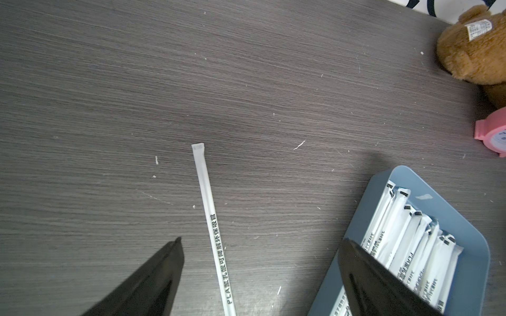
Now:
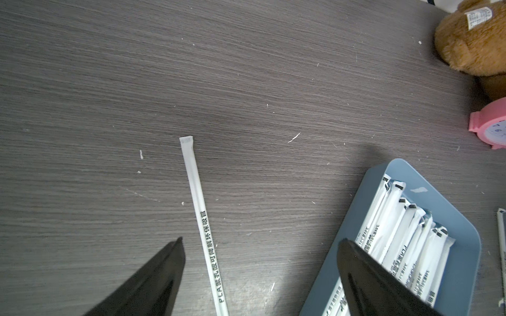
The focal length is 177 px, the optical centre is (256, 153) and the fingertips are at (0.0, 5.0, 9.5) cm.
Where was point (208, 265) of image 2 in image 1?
[217, 267]
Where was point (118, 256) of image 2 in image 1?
[133, 256]
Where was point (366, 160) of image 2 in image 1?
[370, 167]
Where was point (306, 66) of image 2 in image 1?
[310, 77]
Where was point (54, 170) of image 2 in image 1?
[78, 174]
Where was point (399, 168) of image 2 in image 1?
[403, 175]
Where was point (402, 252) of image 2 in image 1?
[408, 259]
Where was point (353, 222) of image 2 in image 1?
[358, 227]
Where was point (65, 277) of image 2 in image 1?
[86, 274]
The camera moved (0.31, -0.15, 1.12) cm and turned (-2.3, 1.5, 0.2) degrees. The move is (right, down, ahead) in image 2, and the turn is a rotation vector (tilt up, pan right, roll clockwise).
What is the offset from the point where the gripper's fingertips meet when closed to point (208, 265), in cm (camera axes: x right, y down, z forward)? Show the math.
Match in image 1: (217, 267)
Lens distortion: small
Without the rotation = (217, 267) rotated by (2.3, -1.5, -0.2) degrees = (214, 258)
Shift in y = 258 - 265 = -7 px, too small to triangulate
Depth ≈ 18.8 cm
Right of the camera ≈ -5.1 cm
Down from the camera ≈ 11.2 cm
From the fingertips = (right, down, depth) - fingertips = (-5.1, 11.2, 18.8) - (0.0, 5.0, 9.5) = (-5.1, 6.2, 9.3) cm
Between the fingers? no
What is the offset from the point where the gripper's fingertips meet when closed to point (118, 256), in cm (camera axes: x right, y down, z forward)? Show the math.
Match in image 1: (133, 256)
Lens distortion: small
Without the rotation = (133, 256) rotated by (2.3, -1.5, -0.2) degrees = (129, 249)
Shift in x = 129 - 118 = 11 px
Pixels from centre = 129 - 256 = -127 px
Depth = (focal length · move right - pixels from centre · move ahead) / shift = (177 · 0.31 - (-127) · 1.12) / 11 = (54.87 - (-142.24)) / 11 = 197.11 / 11 = 17.9 cm
Right of the camera ≈ -14.0 cm
Down from the camera ≈ 9.8 cm
From the fingertips = (right, down, depth) - fingertips = (-14.0, 9.8, 17.9) - (0.0, 5.0, 9.5) = (-14.0, 4.8, 8.4) cm
Between the fingers? no
